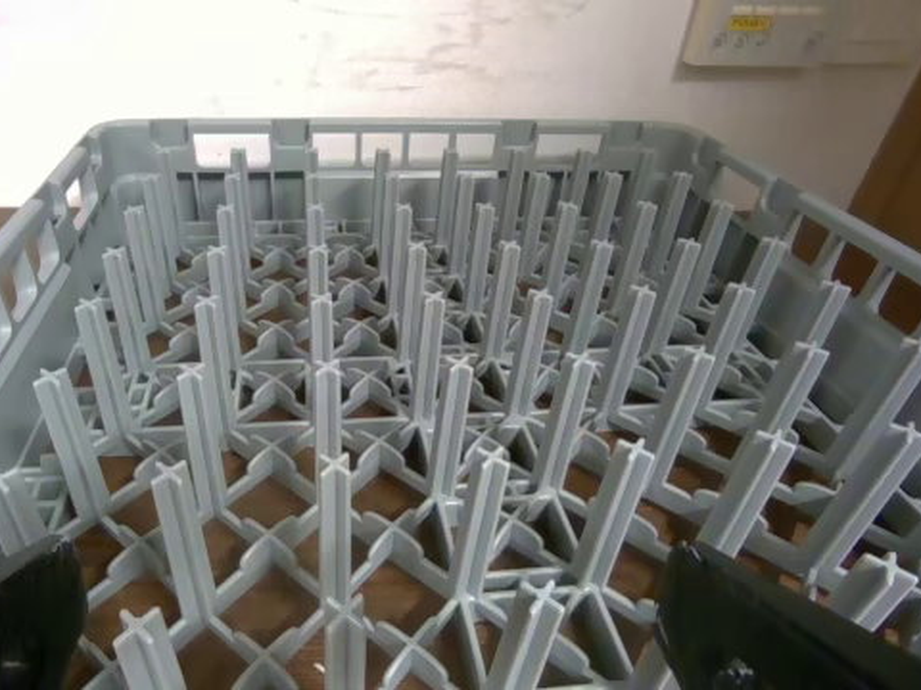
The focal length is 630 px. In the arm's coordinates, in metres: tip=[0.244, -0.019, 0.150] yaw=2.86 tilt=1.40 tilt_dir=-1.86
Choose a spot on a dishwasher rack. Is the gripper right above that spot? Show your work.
Dishwasher rack: pixel (398, 365)
Where the gripper would land: below the picture
Error right in the picture ~ 0.018 m
Error up in the picture ~ 0.244 m
Picture right, in the arm's axes = (cos(yaw), sin(yaw)) = (cos(2.86), sin(2.86)) = (-0.961, 0.278)
Picture up, in the arm's axes = (-sin(yaw), cos(yaw)) = (-0.278, -0.961)
Move = error right * picture right + error up * picture up = 0.018 * (-0.961, 0.278) + 0.244 * (-0.278, -0.961) = (-0.085, -0.229) m
Target = tip + move = (0.244, -0.019) + (-0.085, -0.229) = (0.159, -0.248) m
Distance to move = sqrt((-0.085)**2 + (-0.229)**2) = 0.244 m
Lined up (within 0.02 m)? 0.244 >= 0.02, so no
